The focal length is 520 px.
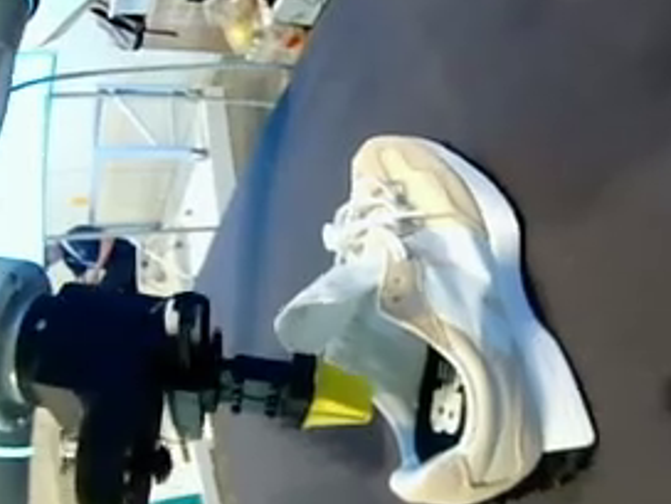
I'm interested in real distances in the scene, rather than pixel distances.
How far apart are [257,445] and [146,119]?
3226 mm

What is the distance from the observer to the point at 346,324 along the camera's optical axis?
0.314 m

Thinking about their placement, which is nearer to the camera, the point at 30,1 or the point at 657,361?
the point at 657,361

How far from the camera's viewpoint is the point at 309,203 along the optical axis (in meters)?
0.630

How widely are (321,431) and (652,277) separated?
45.7 centimetres

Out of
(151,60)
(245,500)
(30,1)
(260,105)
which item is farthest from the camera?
(151,60)

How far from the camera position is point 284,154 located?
700 mm

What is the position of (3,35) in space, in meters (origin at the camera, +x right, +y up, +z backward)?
(-0.432, 0.291, -0.533)

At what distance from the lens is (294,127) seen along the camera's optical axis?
0.673 meters

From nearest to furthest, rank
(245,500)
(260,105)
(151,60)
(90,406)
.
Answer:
(90,406) < (245,500) < (260,105) < (151,60)

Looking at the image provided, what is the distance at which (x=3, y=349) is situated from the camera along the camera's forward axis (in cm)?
22.2

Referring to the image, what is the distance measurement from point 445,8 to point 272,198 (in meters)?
0.398

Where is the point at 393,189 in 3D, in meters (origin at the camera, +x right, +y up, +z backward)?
(0.039, 0.043, -0.353)

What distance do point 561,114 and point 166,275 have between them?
4366 mm

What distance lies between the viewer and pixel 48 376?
0.735 feet

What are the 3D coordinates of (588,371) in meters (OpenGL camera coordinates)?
(0.154, -0.071, -0.286)

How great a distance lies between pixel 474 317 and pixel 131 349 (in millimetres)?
187

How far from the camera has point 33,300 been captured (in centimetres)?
24.5

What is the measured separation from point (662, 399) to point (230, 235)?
781 mm

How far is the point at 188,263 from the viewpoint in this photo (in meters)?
3.964

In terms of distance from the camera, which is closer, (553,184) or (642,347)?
(642,347)

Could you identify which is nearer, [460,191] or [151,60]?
[460,191]

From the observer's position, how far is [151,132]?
3.585m
